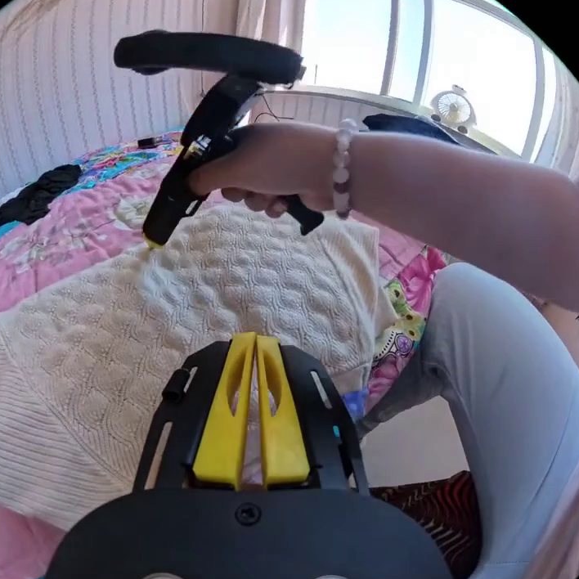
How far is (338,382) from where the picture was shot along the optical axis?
22.5cm

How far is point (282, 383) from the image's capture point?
8.6 centimetres

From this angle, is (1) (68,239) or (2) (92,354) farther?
(1) (68,239)

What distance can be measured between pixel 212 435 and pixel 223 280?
0.20 m

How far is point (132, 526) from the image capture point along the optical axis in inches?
0.99

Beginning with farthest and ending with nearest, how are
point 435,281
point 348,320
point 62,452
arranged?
point 435,281, point 348,320, point 62,452

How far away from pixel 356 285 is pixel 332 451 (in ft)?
0.81

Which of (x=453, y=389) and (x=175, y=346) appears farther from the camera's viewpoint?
(x=453, y=389)

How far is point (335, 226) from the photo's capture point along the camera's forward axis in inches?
13.66

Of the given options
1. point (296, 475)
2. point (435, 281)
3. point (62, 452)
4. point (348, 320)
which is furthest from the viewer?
point (435, 281)

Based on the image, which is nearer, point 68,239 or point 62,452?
point 62,452

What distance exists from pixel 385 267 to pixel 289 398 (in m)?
0.33

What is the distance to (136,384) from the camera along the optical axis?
0.15 m

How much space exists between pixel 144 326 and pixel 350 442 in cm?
20.6

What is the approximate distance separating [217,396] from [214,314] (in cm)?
14.8

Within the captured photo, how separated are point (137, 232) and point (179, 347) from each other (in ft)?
0.95

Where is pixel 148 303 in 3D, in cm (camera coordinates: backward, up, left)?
(-21.3, -1.0, 14.7)

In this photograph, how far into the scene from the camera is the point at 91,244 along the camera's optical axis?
0.30m

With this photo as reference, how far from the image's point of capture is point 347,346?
0.796 feet

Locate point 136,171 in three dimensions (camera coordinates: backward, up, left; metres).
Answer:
(-0.587, 0.401, 0.458)

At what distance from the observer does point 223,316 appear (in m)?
0.21

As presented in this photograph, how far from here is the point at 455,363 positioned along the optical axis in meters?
0.27

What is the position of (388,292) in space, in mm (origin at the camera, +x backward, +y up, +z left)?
(-336, 0, -150)
